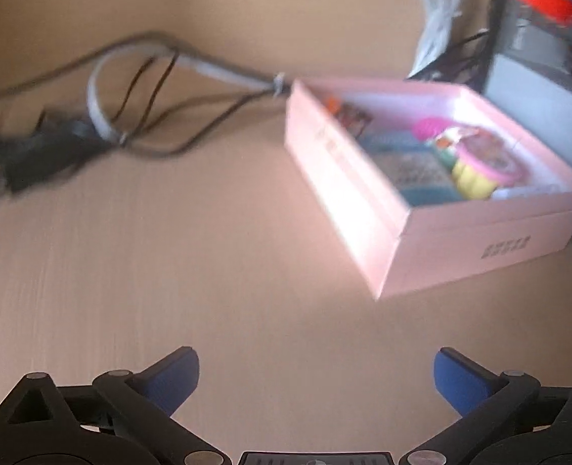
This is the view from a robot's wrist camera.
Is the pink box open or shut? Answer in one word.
Open
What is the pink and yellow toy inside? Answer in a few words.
A pink box
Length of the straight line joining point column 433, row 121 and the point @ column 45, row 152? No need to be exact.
37 centimetres
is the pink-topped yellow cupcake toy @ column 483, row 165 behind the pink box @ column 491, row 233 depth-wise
Yes
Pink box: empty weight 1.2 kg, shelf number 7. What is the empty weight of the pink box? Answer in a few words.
1.2 kg
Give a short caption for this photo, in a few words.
Gripper facing a box of colorful items
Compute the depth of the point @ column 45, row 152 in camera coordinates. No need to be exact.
28 centimetres
